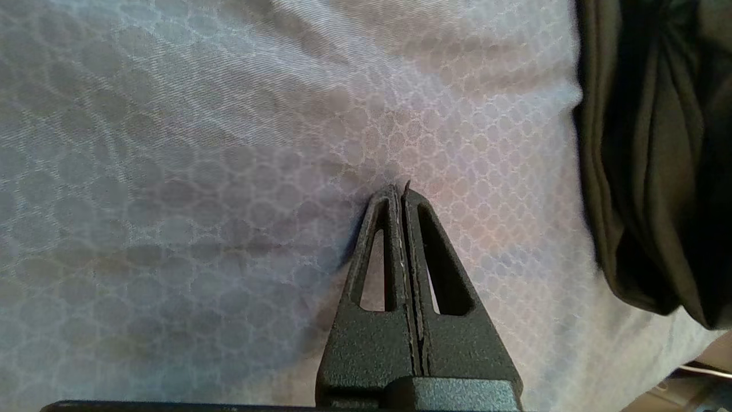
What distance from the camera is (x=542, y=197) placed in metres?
0.17

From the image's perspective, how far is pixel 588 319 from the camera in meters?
0.21

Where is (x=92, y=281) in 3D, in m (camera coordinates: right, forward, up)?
(-0.061, 0.083, -0.016)

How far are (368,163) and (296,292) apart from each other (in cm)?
4.4

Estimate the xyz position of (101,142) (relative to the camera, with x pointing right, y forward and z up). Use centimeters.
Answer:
(-5.7, 8.0, 1.5)

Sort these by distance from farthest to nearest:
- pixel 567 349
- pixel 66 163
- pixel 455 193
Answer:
pixel 567 349 > pixel 455 193 > pixel 66 163

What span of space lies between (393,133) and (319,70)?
0.101 ft

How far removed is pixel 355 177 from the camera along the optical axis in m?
0.11

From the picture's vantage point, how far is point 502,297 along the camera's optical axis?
0.16 metres

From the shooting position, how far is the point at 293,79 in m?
0.10

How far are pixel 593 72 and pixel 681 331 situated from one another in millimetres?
280

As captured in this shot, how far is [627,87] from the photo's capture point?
0.19 m

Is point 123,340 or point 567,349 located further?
point 567,349

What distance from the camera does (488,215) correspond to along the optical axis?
153 millimetres

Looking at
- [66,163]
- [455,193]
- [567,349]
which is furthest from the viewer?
[567,349]

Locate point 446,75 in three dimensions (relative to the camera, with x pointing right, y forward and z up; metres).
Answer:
(0.028, 0.131, 0.048)

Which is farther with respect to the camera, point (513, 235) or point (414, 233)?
point (513, 235)

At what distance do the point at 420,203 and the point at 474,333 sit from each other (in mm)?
45

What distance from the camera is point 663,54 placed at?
179 millimetres

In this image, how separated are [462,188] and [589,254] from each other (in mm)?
108

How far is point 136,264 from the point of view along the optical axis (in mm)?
86

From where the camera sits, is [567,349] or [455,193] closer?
[455,193]

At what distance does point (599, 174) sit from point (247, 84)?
7.06 inches
